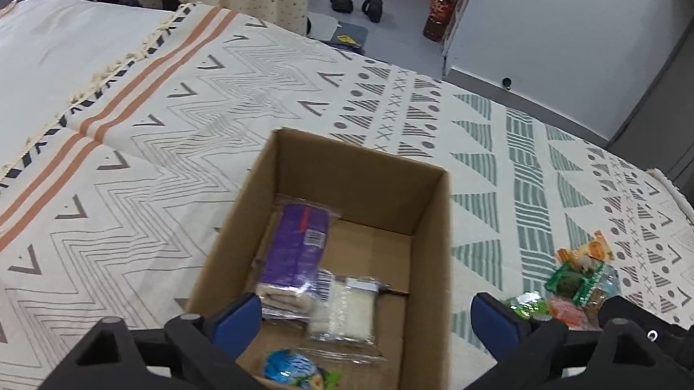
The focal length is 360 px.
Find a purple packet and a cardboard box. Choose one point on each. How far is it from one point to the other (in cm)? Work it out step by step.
Purple packet: pixel (297, 245), depth ≈ 28.7 cm
Cardboard box: pixel (392, 233), depth ≈ 36.2 cm
Difference in the image plane ≈ 8.1 cm
Depth difference = 36.2 - 28.7 = 7.5 cm
Distance = sqrt(difference in the image plane^2 + depth difference^2) = sqrt(8.1^2 + 7.5^2) = 11.0 cm
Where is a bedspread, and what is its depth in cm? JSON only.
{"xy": [105, 220], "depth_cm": 30.2}
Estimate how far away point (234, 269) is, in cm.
25.0
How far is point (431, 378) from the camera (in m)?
0.20
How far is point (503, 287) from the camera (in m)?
0.36
